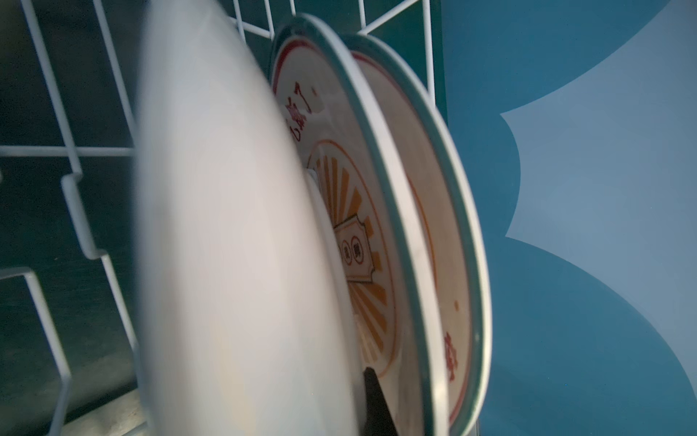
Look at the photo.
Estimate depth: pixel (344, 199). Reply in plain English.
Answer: Pixel (344, 199) sits about 106 millimeters away.
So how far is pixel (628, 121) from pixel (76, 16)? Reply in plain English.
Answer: Somewhere around 584 millimeters.
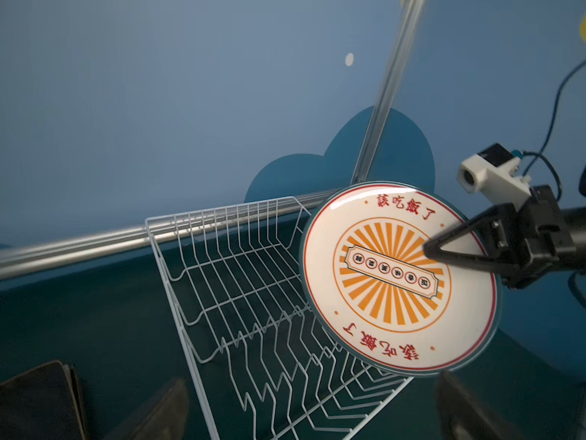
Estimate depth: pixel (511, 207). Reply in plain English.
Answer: Pixel (511, 207) sits about 231 millimeters away.
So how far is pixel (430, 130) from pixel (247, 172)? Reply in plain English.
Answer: Somewhere around 492 millimeters.
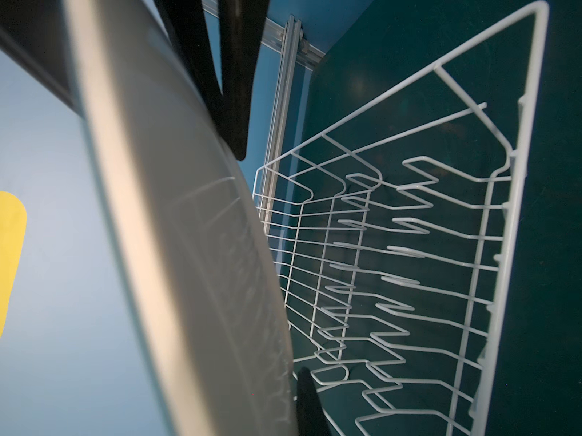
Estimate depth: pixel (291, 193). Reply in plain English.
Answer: Pixel (291, 193) sits about 605 millimeters away.
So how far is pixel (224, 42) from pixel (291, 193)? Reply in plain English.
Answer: Somewhere around 534 millimeters.
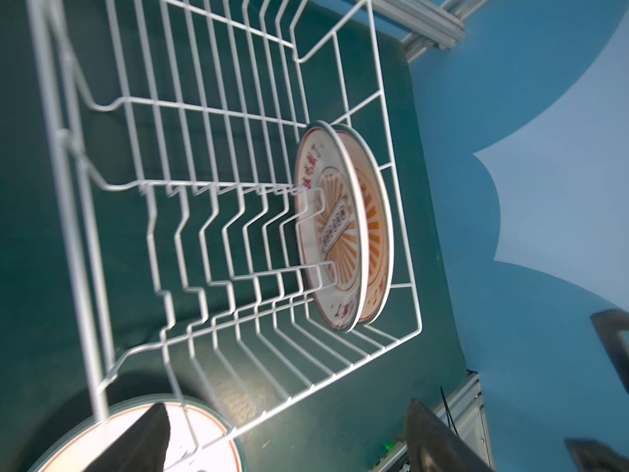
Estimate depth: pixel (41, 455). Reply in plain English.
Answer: Pixel (41, 455) sits about 177 millimeters away.
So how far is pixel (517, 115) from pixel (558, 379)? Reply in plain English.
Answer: Somewhere around 480 millimeters.
